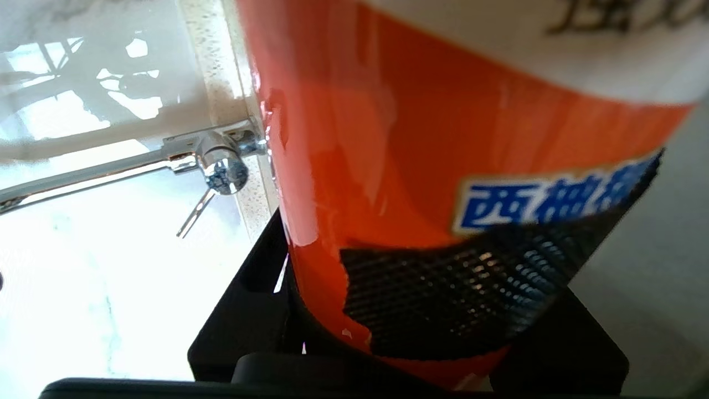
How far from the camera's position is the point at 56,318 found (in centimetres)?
52.0

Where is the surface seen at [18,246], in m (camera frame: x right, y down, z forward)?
(-0.419, 0.054, 0.446)

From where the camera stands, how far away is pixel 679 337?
28.1cm

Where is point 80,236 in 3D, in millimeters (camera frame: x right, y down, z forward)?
(-364, 44, 475)

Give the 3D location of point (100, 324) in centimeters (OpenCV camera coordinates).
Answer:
(-39.7, 18.7, 55.7)

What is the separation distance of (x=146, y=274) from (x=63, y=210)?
0.487 feet

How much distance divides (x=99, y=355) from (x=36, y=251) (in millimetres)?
227

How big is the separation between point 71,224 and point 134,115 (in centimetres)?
17.5

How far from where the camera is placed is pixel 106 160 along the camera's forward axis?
16.66 inches

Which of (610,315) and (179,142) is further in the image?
(179,142)

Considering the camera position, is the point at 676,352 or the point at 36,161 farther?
the point at 36,161

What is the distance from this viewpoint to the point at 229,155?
1.271ft

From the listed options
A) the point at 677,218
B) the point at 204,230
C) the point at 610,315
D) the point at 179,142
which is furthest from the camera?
the point at 204,230

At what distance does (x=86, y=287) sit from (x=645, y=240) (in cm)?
66.4

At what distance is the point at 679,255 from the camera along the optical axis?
0.862 feet

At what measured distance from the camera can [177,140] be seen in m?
0.413

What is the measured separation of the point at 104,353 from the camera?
0.589 m

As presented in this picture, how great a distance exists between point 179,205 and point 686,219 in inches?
21.51

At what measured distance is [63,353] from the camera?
552mm

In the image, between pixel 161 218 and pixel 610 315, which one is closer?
pixel 610 315

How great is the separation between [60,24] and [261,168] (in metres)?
0.263

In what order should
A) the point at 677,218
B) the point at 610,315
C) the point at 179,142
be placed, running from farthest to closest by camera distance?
1. the point at 179,142
2. the point at 610,315
3. the point at 677,218

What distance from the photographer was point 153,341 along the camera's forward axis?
62.1cm
